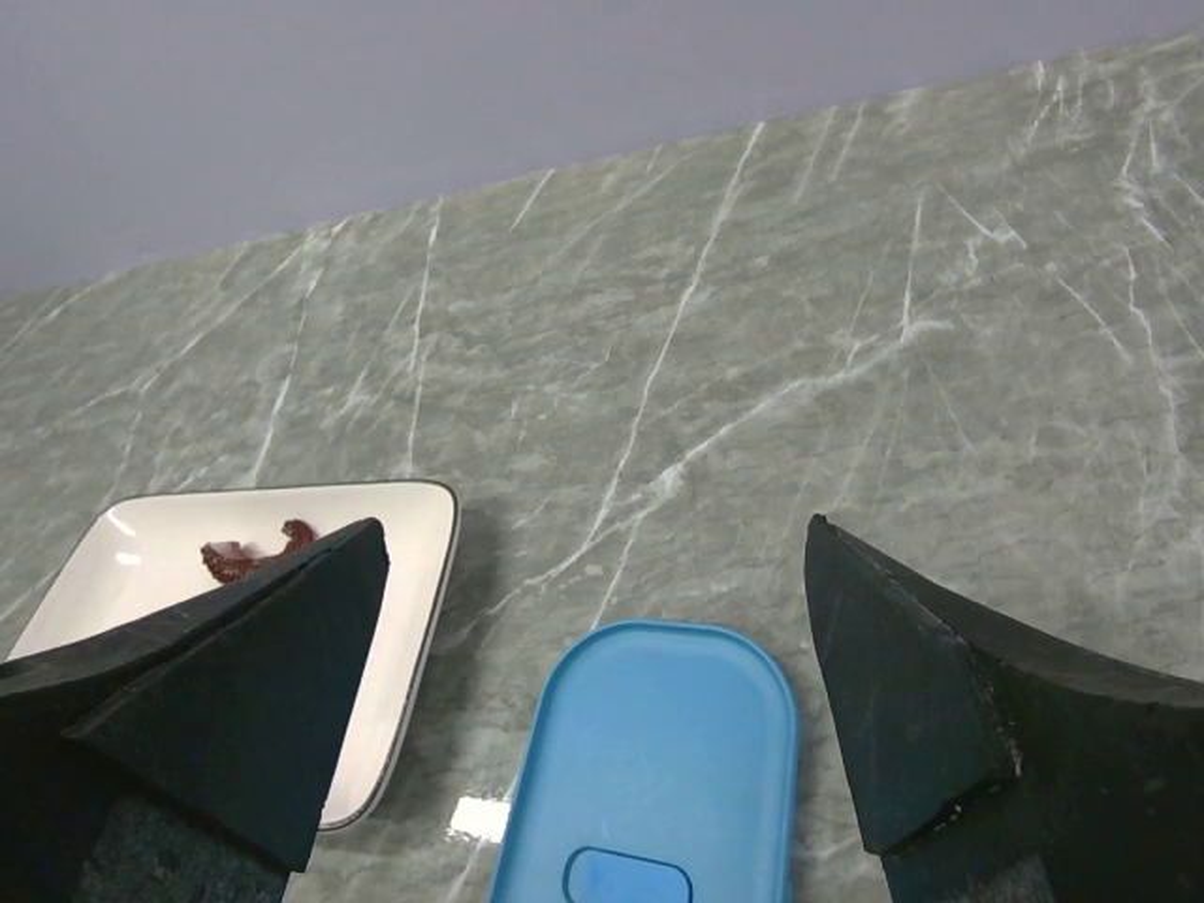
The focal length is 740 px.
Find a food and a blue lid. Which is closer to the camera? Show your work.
Food: at (228, 559), depth ≈ 37.5 cm
Blue lid: at (653, 798), depth ≈ 26.4 cm
Compare the depths: 26.4 < 37.5
Closer: blue lid
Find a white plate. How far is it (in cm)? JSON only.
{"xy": [136, 565], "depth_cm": 41.7}
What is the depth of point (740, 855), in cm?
24.3
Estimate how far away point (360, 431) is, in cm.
43.9
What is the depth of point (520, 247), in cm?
48.9
